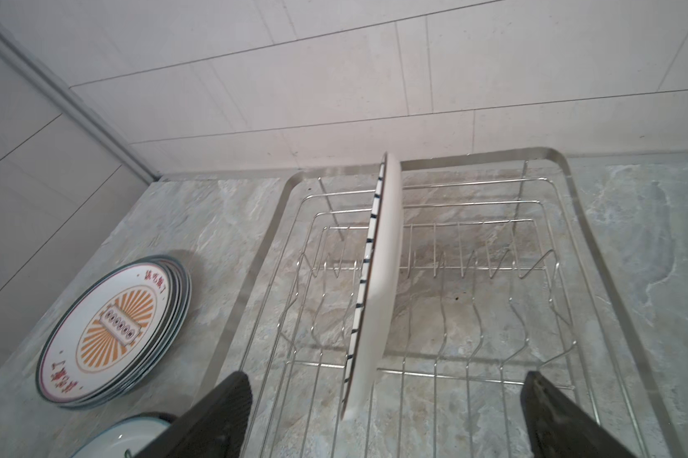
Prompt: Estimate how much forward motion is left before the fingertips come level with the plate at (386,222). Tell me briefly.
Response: Roughly 3.4 inches.

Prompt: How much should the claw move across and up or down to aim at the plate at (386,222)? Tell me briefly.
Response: 0.3 inches to the right and 0.7 inches up, roughly.

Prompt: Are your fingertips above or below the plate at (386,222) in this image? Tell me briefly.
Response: The fingertips appear below the plate at (386,222) in the image.

